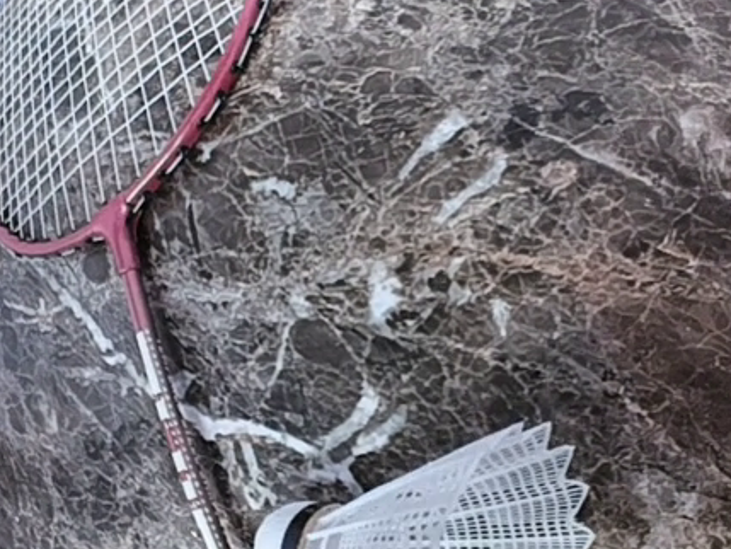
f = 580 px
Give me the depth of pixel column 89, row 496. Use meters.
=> ~0.193 meters
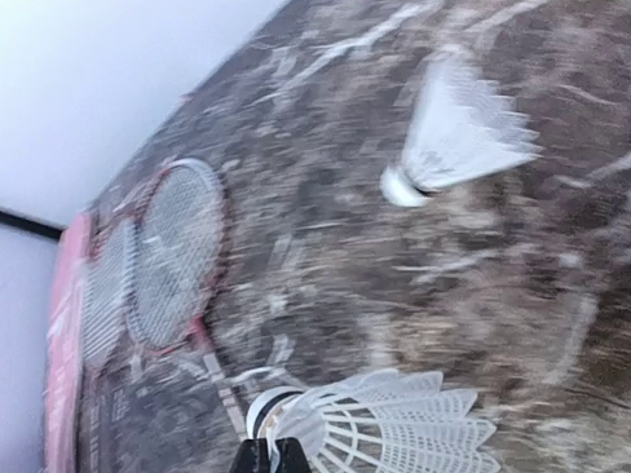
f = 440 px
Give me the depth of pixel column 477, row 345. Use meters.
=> ~0.200 meters
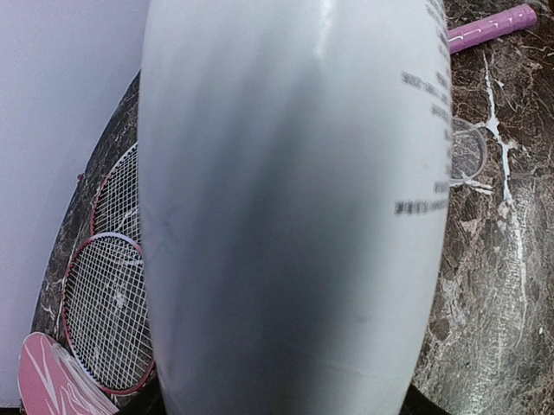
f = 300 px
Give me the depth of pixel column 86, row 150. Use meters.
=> ~0.494 meters
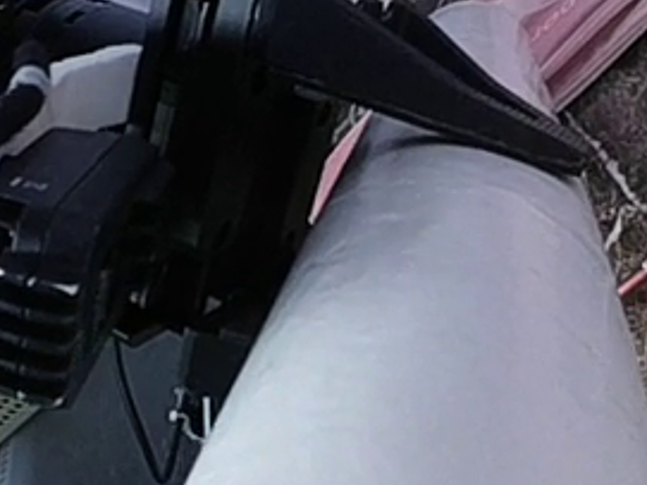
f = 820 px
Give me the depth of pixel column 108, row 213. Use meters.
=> ~0.120 meters
